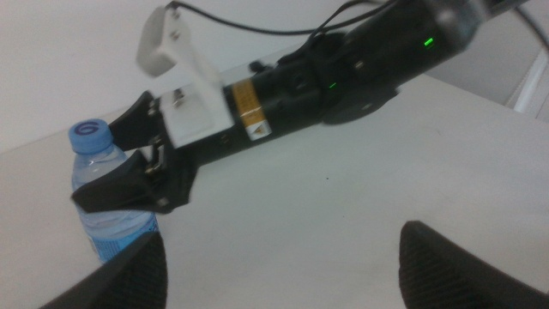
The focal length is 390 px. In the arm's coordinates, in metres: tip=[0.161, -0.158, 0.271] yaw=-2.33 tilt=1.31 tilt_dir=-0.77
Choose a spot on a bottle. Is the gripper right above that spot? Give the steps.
Bottle: pixel (118, 227)
Going straight down, the gripper lands: below the image
Offset right in the image ≈ -0.140 m
Offset up in the image ≈ 0.173 m
Image right, in the arm's axes = (cos(yaw), sin(yaw)) = (cos(-2.33), sin(-2.33)) = (-0.688, -0.725)
Image up, in the arm's axes = (-sin(yaw), cos(yaw)) = (0.725, -0.688)
Move = offset right × image right + offset up × image up = -0.140 × (-0.688, -0.725) + 0.173 × (0.725, -0.688) = (0.222, -0.018) m
New position = tip + move = (0.161, -0.158) + (0.222, -0.018) = (0.383, -0.176) m
Distance to move = √(0.222² + (-0.018)²) = 0.223 m
Lined up (within 0.02 m)? 0.223 ≥ 0.02, so no
